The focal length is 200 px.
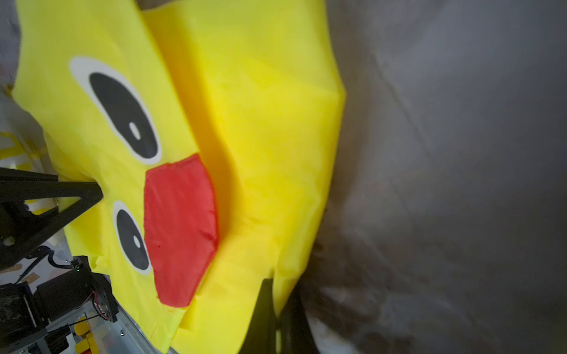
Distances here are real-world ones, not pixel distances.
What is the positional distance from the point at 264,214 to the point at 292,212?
0.044 feet

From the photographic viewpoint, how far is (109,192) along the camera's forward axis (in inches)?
6.12

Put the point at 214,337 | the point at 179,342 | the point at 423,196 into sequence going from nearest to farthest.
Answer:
1. the point at 423,196
2. the point at 214,337
3. the point at 179,342

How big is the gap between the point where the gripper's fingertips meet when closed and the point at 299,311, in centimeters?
2.5

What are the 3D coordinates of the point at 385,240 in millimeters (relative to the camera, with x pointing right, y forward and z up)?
(36, 67, -20)

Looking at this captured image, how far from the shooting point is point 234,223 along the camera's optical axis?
9.0 centimetres

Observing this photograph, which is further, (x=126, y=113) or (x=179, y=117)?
(x=126, y=113)

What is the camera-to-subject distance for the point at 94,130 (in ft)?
0.42

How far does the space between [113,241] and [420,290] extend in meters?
0.24

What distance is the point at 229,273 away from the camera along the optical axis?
103 mm

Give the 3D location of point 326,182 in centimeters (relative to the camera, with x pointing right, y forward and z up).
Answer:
(1.6, 6.9, -0.2)

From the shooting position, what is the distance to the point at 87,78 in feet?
0.36

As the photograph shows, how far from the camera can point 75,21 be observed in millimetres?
96

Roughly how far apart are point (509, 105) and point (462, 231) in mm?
31

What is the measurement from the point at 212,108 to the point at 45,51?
0.445ft

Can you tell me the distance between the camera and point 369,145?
0.06m

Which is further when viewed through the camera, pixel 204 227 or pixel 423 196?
pixel 204 227

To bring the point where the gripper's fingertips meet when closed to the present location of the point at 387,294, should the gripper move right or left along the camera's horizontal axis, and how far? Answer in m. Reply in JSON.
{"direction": "right", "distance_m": 0.038}

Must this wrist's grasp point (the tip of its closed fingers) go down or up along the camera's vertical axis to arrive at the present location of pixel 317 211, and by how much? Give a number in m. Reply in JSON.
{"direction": "up", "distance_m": 0.039}

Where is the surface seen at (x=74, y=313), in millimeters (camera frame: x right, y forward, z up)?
(-372, 359, -233)

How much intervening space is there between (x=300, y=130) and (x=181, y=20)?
5.3 cm

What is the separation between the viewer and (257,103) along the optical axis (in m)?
0.07

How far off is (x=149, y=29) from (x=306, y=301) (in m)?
0.12

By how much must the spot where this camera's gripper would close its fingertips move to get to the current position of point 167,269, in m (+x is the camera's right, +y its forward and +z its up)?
(-0.070, 0.028, -0.004)

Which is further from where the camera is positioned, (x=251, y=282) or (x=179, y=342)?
(x=179, y=342)

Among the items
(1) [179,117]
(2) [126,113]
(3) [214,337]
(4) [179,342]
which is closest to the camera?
(1) [179,117]

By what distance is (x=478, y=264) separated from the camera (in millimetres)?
55
